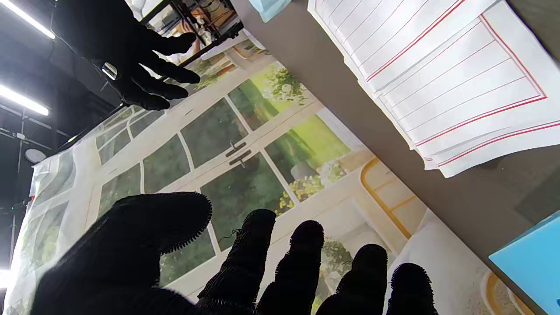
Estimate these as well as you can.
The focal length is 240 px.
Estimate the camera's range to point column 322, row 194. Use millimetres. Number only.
547

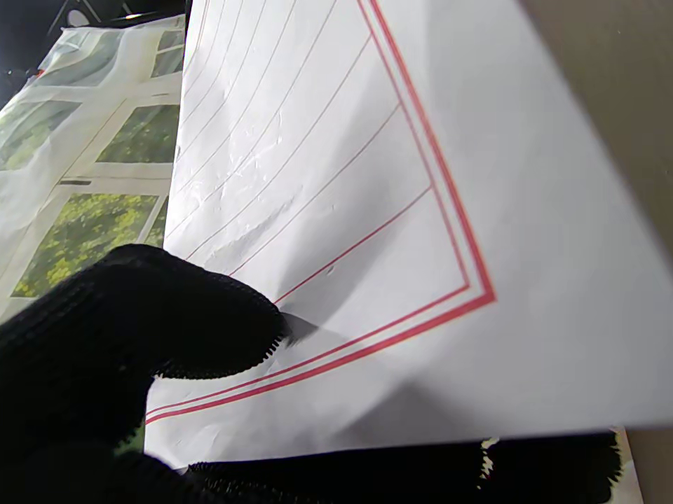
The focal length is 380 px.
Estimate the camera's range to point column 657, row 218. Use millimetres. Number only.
331

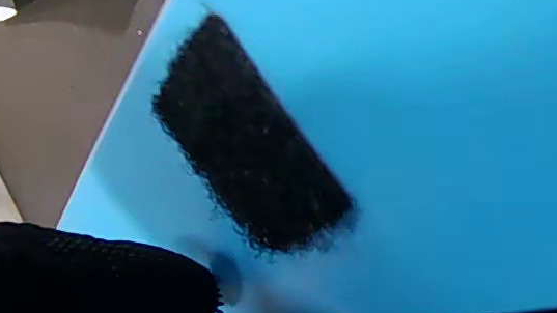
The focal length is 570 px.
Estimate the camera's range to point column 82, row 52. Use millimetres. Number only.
215

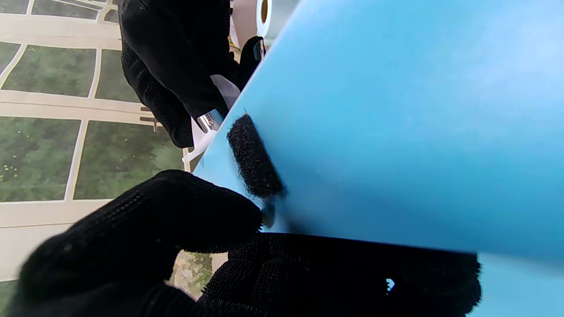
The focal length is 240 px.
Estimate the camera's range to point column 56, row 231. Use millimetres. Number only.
402

